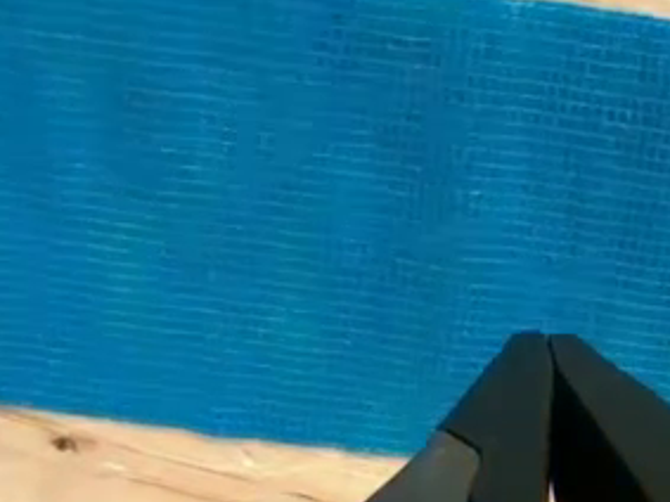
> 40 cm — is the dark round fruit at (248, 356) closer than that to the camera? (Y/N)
I'd need a view that shows the dark round fruit, and this one doesn't.
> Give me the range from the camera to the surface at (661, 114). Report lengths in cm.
13.8 cm
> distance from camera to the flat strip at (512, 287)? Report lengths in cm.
15.4 cm
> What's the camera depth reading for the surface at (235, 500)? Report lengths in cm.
18.4 cm
